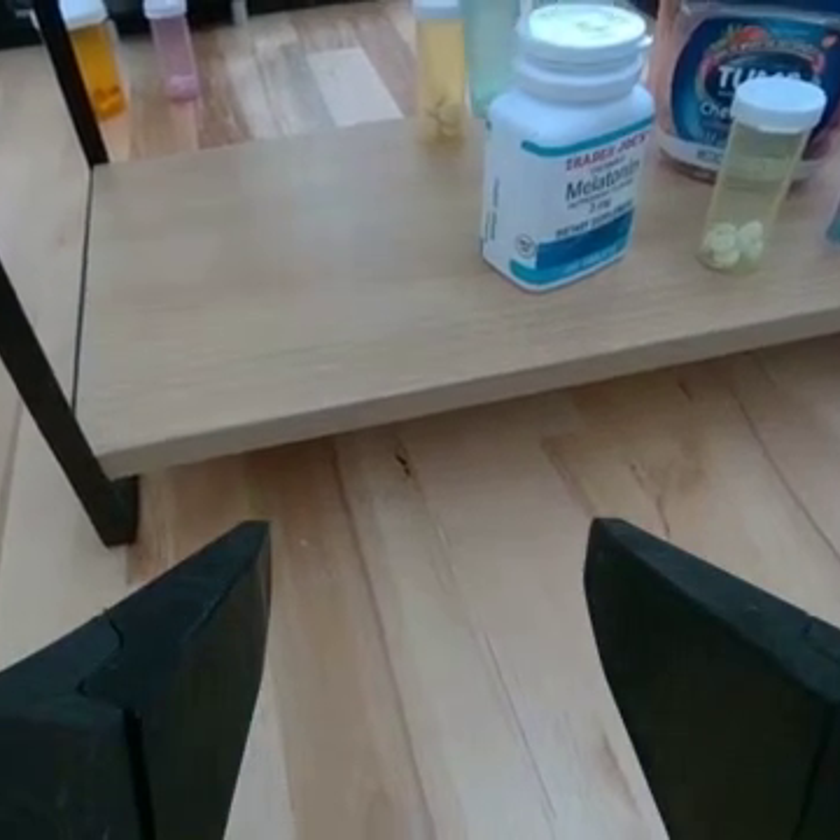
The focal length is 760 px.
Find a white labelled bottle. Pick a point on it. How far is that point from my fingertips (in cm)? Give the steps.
Where the fingertips would meet: pixel (441, 551), depth ≈ 10.9 cm
White labelled bottle: pixel (568, 143), depth ≈ 23.4 cm
Ahead = object depth - fingertip depth = 23.4 - 10.9 = 12.5 cm
Right of the fingertips ≈ 5.2 cm
Down from the fingertips ≈ -10.5 cm
Distance = √(ahead² + right² + down²) = √(12.5² + 5.2² + (-10.5)²) = 17.1 cm
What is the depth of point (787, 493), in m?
0.262
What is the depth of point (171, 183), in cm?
34.9
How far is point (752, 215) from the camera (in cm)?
26.1
